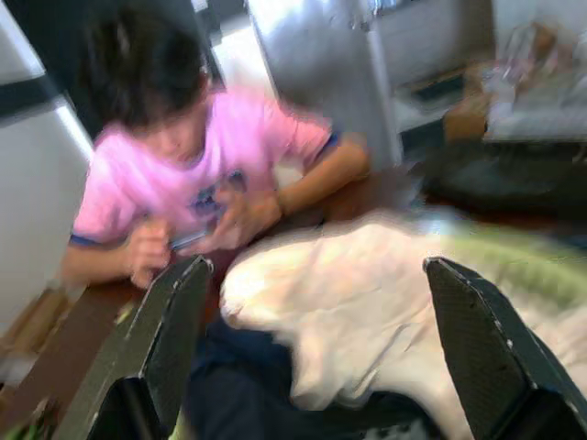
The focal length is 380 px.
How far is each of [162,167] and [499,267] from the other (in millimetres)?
603

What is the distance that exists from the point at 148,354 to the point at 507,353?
68 mm

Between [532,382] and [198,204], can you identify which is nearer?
[532,382]

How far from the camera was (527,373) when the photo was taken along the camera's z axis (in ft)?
0.216

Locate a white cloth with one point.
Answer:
(367,293)

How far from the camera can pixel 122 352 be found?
0.228 feet

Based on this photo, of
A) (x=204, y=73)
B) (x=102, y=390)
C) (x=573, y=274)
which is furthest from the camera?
(x=204, y=73)

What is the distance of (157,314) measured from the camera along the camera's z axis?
3.07 inches

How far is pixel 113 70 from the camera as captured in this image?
517mm

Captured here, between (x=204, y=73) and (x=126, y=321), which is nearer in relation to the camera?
(x=126, y=321)

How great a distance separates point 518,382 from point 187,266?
0.250 ft

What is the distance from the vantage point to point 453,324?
9.6 cm

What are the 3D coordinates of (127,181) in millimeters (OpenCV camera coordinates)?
(-324, -69, 707)

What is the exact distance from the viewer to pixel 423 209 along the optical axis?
0.570m

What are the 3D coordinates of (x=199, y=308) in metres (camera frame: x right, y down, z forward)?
(-0.027, 0.025, 0.100)

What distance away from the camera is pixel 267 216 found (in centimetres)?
62.8

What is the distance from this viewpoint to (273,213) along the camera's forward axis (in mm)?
643

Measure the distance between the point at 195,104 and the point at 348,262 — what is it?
1.246 ft
